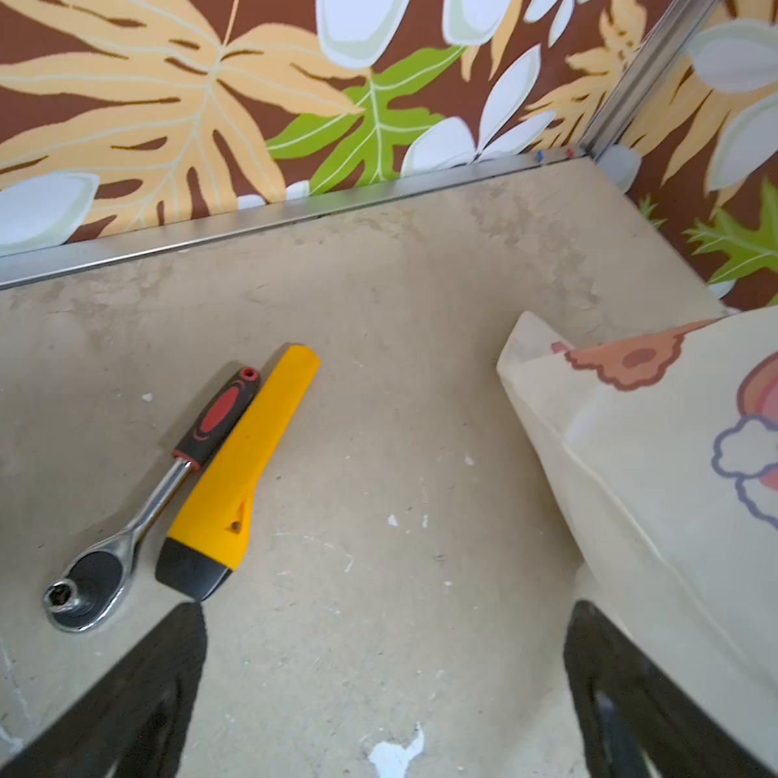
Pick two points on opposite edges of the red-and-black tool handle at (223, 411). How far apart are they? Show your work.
Real span ~ 6.6 cm
Endpoints: (186, 461), (255, 369)
Span in the image = sqrt((255 - 186)**2 + (461 - 369)**2) = 115 px
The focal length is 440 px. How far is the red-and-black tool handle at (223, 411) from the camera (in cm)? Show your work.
Depth = focal length * real span / span in the image = 440 * 6.6 / 115 = 25.3 cm
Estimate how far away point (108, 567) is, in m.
0.207
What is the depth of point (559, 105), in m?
0.528
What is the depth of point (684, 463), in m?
0.214
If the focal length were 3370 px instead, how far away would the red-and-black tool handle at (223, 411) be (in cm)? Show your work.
Depth = focal length * real span / span in the image = 3370 * 6.6 / 115 = 193.4 cm
